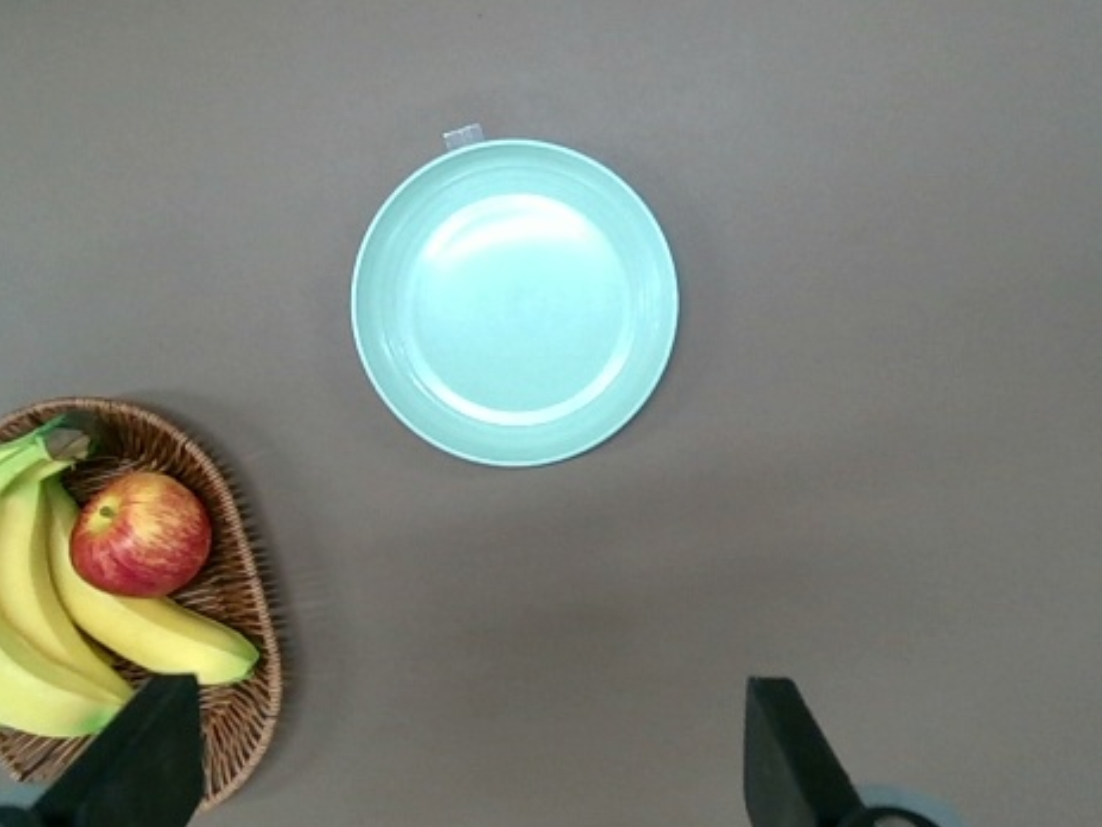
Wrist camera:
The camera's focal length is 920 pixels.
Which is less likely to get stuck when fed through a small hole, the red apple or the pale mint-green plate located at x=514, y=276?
the red apple
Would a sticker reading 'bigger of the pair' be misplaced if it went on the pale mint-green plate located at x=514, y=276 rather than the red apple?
no
